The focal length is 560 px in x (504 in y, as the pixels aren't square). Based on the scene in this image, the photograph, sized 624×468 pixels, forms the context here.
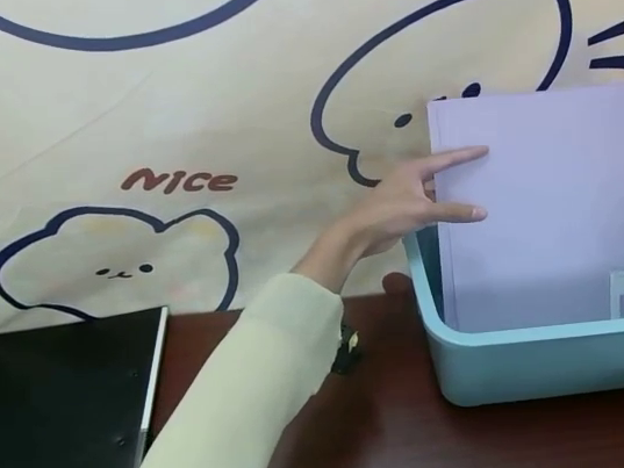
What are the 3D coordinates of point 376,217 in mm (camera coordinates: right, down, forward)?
(55, -16, 474)

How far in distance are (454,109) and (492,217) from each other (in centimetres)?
13.0

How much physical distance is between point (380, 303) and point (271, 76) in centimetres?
34.9

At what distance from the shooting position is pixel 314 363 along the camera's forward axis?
1.343 ft

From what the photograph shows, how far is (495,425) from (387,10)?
0.453 metres

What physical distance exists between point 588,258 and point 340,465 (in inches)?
14.18

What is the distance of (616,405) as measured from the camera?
54.8 centimetres

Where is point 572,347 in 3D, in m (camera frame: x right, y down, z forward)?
(0.246, 0.119, 0.489)

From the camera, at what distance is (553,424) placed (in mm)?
543

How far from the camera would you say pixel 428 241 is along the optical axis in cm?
56.7

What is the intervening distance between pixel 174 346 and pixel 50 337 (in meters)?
0.141

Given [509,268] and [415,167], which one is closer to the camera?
[415,167]

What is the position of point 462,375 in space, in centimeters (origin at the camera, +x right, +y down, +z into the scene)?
(15.1, 15.8, 53.5)

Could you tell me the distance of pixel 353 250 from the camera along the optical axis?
474mm

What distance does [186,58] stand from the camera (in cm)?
44.9

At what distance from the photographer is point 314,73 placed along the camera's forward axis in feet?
1.557

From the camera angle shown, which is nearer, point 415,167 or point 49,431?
point 415,167

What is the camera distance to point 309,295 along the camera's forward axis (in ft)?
1.390

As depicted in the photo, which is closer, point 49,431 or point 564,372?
point 564,372

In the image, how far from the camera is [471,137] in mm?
561

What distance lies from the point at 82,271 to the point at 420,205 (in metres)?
0.391
